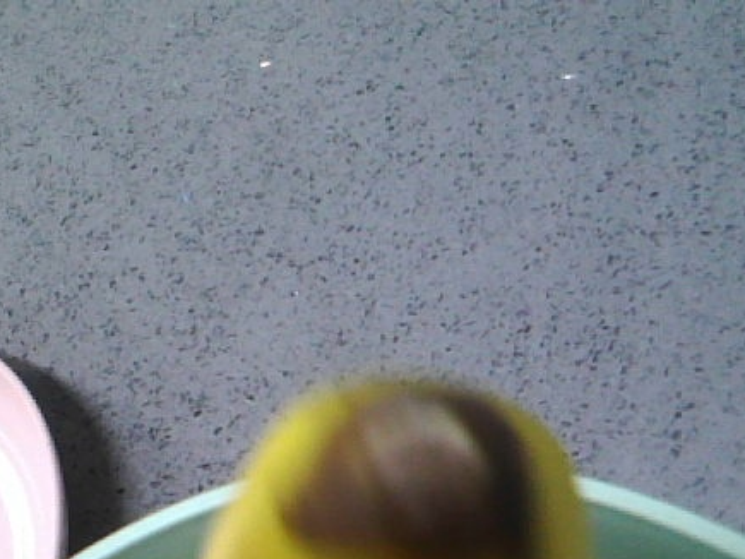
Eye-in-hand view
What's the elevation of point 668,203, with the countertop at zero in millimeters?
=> 0 mm
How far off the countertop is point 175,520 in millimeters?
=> 91 mm
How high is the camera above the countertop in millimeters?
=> 215 mm
